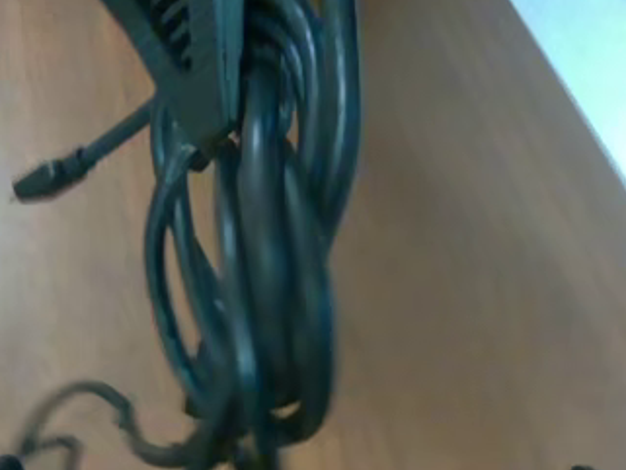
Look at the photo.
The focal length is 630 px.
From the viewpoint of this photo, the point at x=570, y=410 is 49.6 cm away.
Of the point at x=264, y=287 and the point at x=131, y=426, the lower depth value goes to the point at x=264, y=287.
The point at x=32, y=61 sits 53.8 cm from the camera.
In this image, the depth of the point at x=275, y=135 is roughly 11.7 cm.
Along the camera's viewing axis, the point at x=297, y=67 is 12.3 cm out.
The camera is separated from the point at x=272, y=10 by 13.1 cm.
